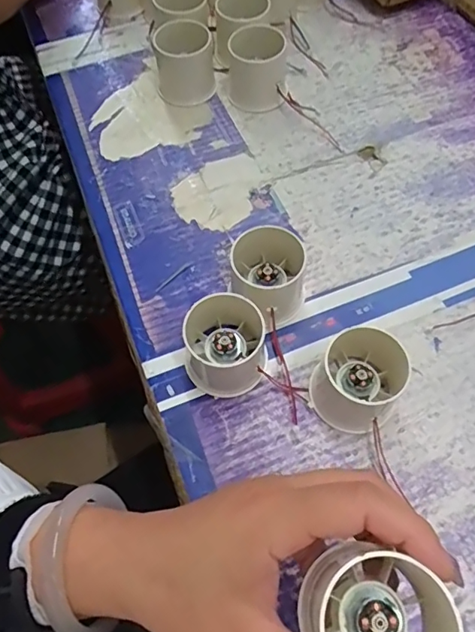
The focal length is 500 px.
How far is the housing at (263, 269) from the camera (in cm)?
35.7
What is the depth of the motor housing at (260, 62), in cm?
45.8
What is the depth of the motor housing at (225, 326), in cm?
33.2
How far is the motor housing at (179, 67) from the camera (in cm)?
46.7
